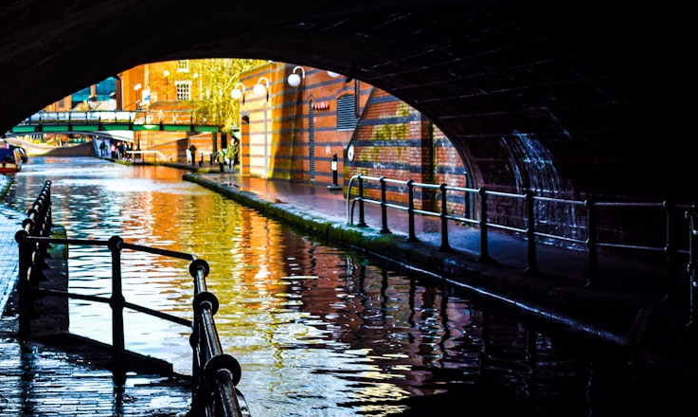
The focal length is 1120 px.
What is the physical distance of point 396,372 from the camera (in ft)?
26.6

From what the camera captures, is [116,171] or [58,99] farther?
[116,171]

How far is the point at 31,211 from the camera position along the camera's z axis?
11.5 metres

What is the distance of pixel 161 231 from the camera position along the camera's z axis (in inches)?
766

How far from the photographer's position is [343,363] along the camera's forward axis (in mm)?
8433

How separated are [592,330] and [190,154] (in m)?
69.5

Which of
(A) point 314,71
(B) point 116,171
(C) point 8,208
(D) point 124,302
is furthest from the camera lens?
(B) point 116,171

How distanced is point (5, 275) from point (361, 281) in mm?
4085

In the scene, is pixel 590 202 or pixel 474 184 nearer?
pixel 590 202

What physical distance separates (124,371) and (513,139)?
989cm

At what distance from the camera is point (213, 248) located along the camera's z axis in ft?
54.9

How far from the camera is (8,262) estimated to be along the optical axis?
1314 cm

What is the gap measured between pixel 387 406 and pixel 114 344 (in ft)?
6.31

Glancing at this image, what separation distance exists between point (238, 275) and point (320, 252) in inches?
123

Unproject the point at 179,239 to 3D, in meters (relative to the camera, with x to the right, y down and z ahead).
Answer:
(-2.76, 0.50, 18.19)

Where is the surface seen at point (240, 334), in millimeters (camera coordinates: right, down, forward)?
(-931, 1074, 9568)

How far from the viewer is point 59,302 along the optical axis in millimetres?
10168

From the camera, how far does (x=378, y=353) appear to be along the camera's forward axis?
28.9 ft

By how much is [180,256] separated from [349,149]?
19.9 metres

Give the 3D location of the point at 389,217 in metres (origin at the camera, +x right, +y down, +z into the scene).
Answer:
(0.75, 0.17, 20.85)

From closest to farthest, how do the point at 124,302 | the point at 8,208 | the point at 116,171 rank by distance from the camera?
1. the point at 124,302
2. the point at 8,208
3. the point at 116,171

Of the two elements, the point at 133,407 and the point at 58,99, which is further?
the point at 58,99

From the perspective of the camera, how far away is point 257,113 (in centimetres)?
4770
